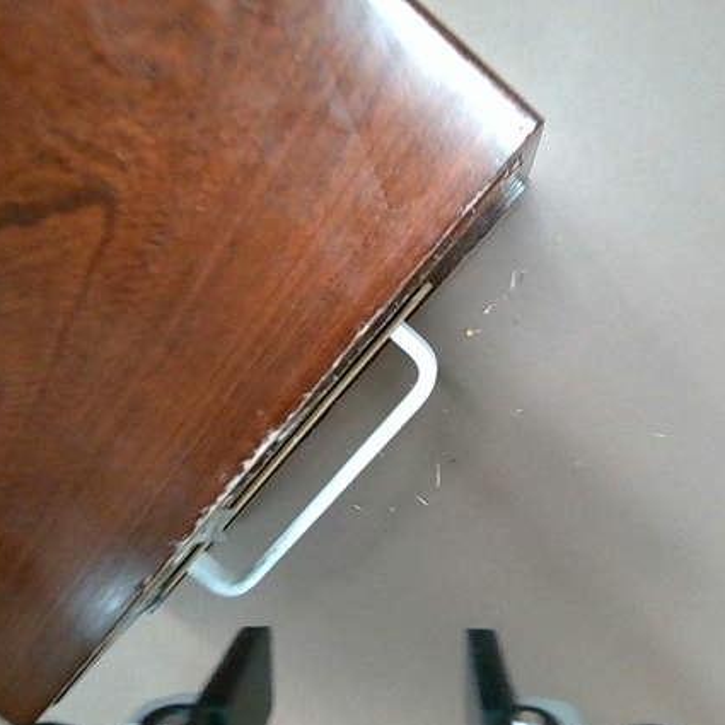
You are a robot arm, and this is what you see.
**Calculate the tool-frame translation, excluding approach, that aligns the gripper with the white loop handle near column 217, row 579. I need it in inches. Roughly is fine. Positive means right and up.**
[-4, -2]

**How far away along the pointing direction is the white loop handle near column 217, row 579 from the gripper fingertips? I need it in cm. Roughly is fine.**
20

